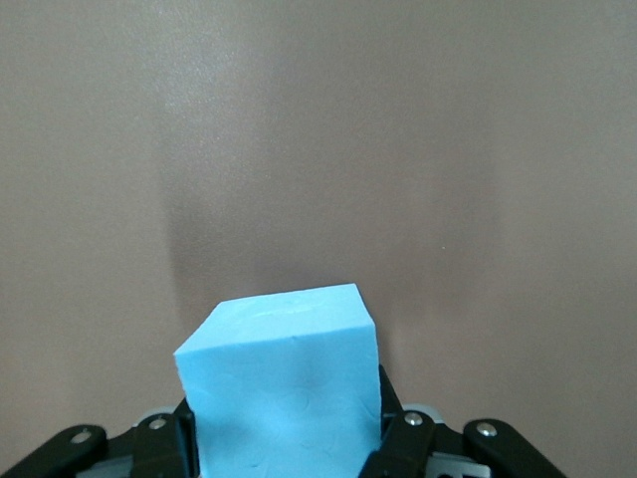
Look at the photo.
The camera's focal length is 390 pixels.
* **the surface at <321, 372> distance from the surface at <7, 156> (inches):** 6.4
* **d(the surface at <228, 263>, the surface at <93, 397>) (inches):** 3.4
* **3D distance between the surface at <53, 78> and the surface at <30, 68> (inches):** 0.4
